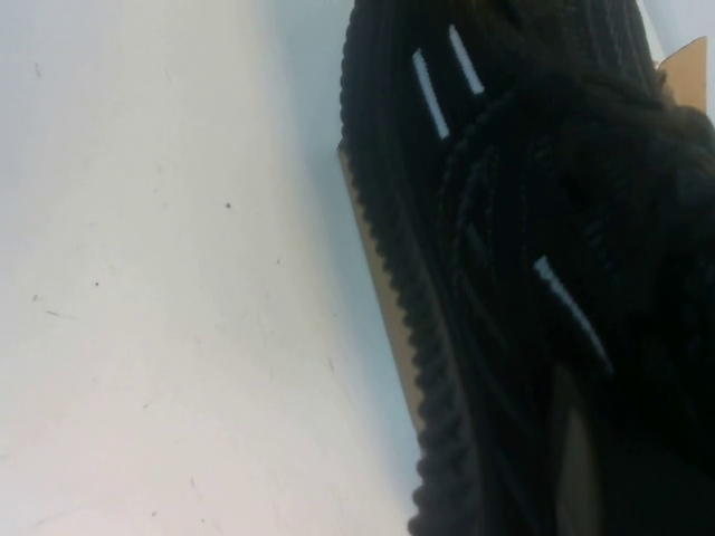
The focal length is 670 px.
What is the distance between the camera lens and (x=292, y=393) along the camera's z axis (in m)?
0.405

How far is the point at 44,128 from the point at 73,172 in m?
0.030

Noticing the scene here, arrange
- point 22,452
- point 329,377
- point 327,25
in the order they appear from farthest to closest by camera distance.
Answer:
point 327,25, point 329,377, point 22,452

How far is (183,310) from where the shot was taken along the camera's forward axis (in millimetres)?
391

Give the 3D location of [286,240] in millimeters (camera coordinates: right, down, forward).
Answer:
(-41, -23, 442)

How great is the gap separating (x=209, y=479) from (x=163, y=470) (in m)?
0.025

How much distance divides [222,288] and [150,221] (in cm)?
5.8

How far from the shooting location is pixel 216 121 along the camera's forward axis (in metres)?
0.449

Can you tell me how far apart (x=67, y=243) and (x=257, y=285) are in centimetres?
11.1

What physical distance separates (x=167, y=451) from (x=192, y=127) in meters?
0.206

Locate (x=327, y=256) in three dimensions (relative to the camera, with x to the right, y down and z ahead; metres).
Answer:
(-0.014, -0.013, 0.454)

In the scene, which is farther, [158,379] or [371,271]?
[371,271]

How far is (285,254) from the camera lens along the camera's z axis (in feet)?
1.437

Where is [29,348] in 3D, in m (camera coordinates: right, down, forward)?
(-0.162, 0.037, 0.345)

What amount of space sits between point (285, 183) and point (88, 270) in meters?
0.144

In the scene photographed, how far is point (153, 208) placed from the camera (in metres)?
0.405

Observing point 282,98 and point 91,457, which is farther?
point 282,98

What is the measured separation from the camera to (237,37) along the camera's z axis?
484 millimetres

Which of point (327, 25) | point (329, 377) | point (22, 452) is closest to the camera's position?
point (22, 452)

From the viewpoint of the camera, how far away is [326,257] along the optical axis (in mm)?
453

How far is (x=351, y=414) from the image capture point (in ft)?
1.376

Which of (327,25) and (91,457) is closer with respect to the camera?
(91,457)

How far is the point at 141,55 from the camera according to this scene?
43.9 centimetres
